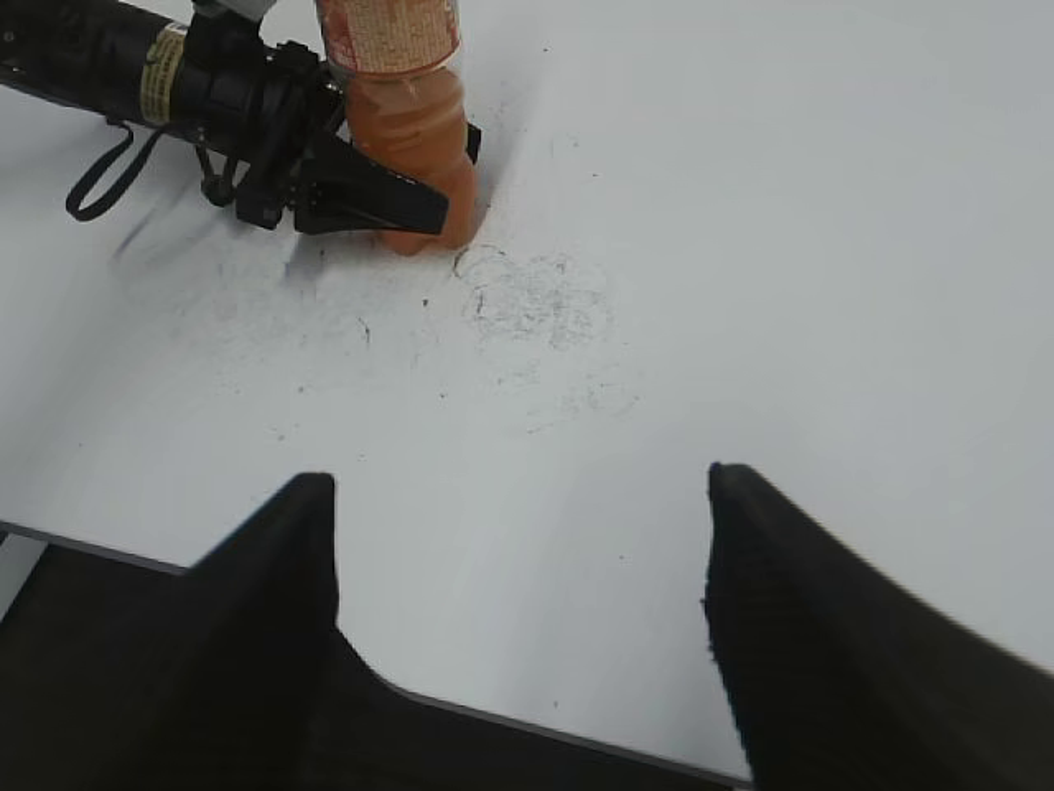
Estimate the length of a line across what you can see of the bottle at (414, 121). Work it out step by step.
Real span: about 5.3 cm
Edge pixels: (349, 129), (465, 116)
Span in the image = sqrt((465 - 349)^2 + (129 - 116)^2) = 117 px
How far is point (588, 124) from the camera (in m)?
0.496
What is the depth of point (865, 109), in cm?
49.5
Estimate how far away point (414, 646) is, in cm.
32.1
